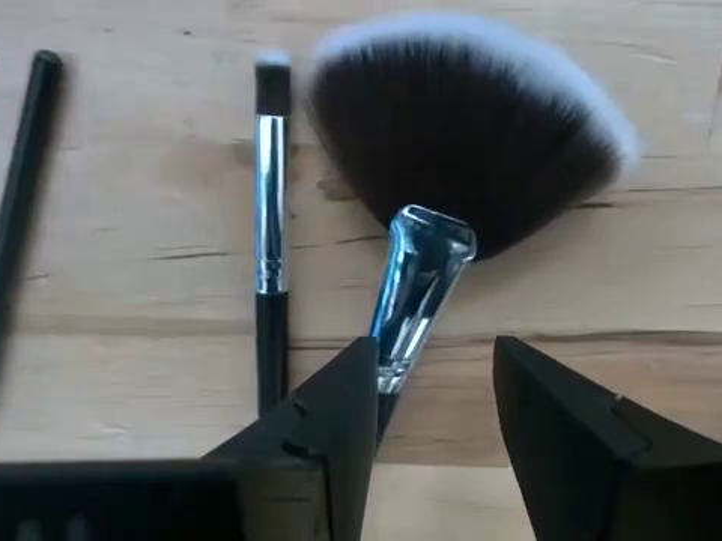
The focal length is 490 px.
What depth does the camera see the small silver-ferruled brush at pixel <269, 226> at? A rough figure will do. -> approx. 5in
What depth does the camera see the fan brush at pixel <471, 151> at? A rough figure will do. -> approx. 4in
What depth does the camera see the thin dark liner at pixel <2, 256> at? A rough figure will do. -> approx. 5in
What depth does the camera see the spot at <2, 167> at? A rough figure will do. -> approx. 5in
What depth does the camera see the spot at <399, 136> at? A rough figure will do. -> approx. 4in
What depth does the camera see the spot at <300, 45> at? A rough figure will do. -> approx. 4in
